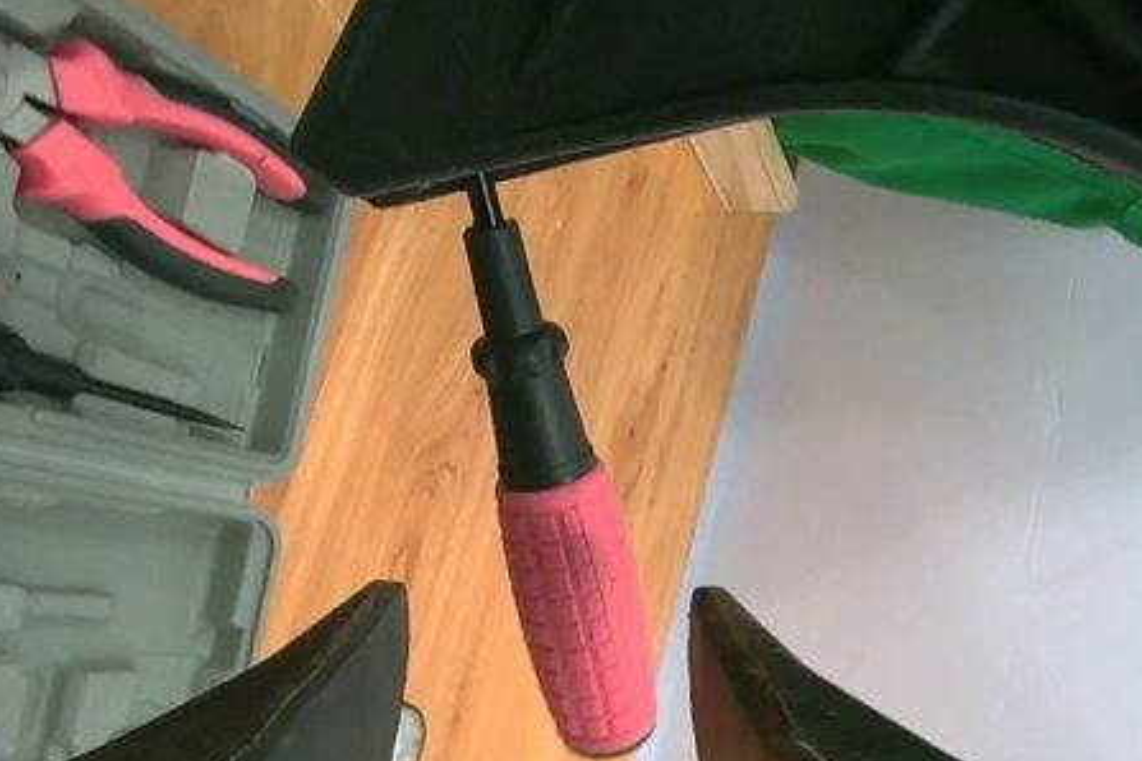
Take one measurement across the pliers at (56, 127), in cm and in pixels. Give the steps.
True span ≈ 4.5 cm
Opposite edges: (21, 197), (97, 47)
Apparent span = sqrt((97 - 21)^2 + (197 - 47)^2) = 168 px
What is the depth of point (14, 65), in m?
0.25
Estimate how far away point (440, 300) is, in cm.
45.2
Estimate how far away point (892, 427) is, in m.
0.76
